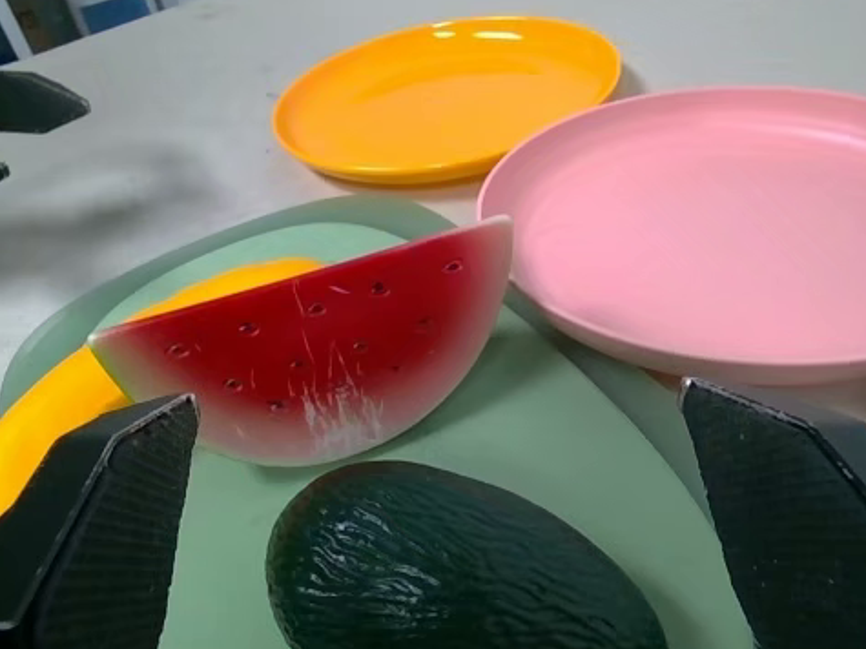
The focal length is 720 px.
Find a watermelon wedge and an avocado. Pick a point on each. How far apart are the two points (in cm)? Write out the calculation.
Watermelon wedge: at (312, 367), depth: about 21.6 cm
Avocado: at (433, 595), depth: about 14.5 cm
Offset in the image plane: about 5.5 cm
Depth offset = 21.6 - 14.5 = 7.1 cm
Distance = sqrt(offset in the image plane^2 + depth offset^2) = sqrt(5.5^2 + 7.1^2) = 9.0 cm
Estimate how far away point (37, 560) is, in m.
0.061
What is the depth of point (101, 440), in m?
0.077
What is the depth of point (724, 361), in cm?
20.8
